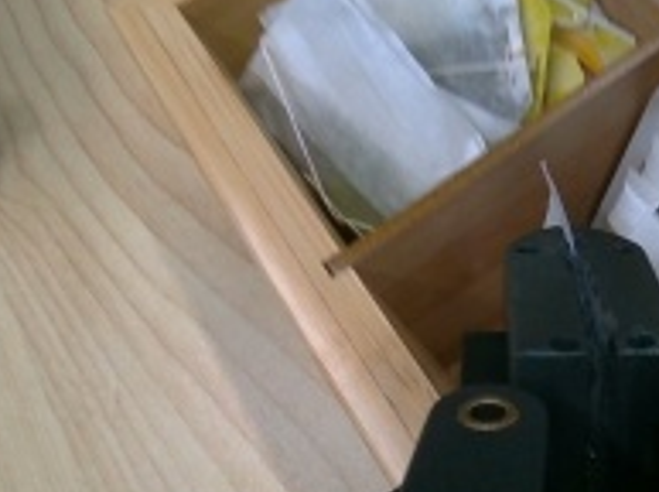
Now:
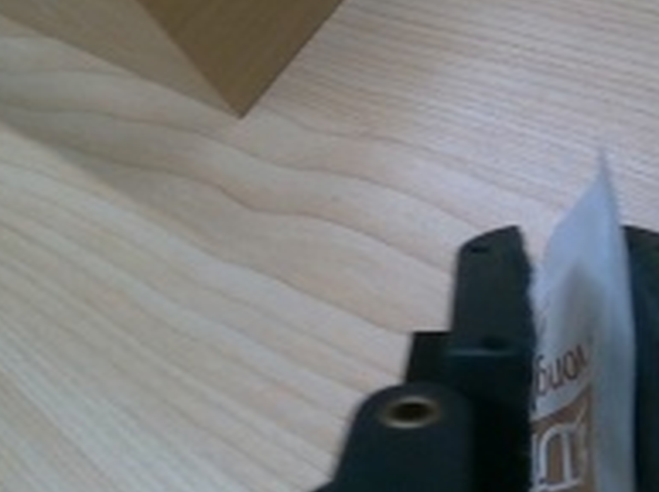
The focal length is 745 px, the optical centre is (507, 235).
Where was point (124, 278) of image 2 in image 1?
out of view
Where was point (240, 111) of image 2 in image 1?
out of view
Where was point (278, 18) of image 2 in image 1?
out of view
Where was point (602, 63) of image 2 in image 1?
out of view
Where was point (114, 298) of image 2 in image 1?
out of view
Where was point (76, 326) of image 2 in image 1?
out of view
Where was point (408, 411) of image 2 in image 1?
on the gripper
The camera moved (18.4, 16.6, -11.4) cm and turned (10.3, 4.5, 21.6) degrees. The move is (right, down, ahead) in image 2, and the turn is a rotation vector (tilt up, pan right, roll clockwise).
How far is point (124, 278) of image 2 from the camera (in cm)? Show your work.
In image 1: out of view, so can't triangulate
Estimated depth ≈ 19.6 cm
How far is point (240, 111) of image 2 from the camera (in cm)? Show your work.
In image 1: out of view, so can't triangulate
Estimated depth ≈ 21.4 cm
